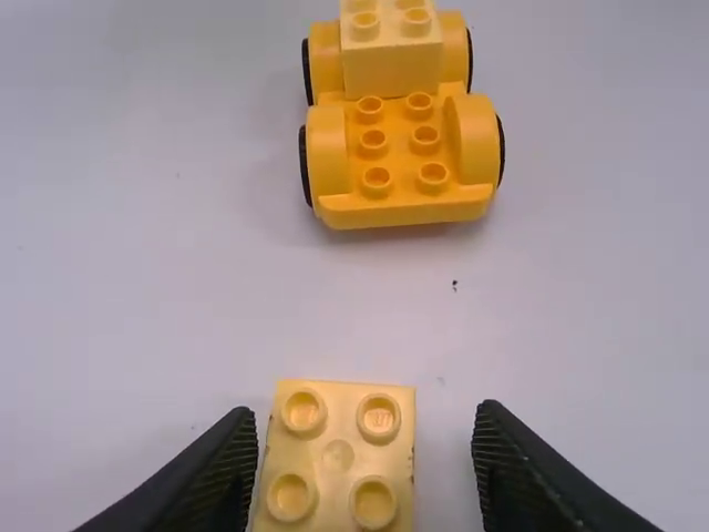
What forward advance puts the fingertips level with the pale yellow block at (x=390, y=57) in mm? Answer: Approximately 80 millimeters.
How long is a straight line from the fingertips to the loose yellow block at (x=338, y=454) in mm? Answer: Approximately 9 millimeters.
How much lateral travel brings the tool tip in line with the pale yellow block at (x=390, y=57) in mm? Answer: 8 millimeters right.
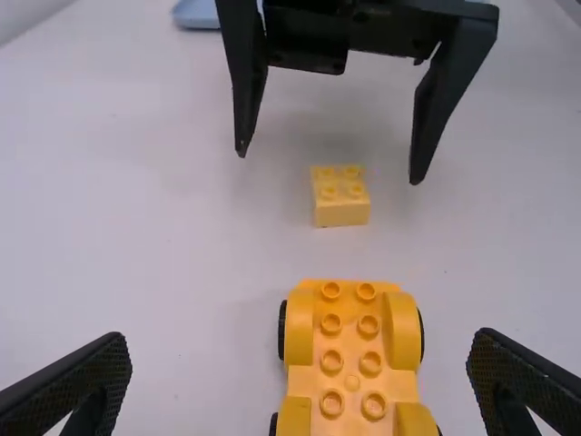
What forward advance puts the fingertips level with the yellow block in mm? Answer: Approximately 122 millimeters.
How much lateral travel brings the tool tip in line with the yellow block in mm? Answer: 25 millimeters right.
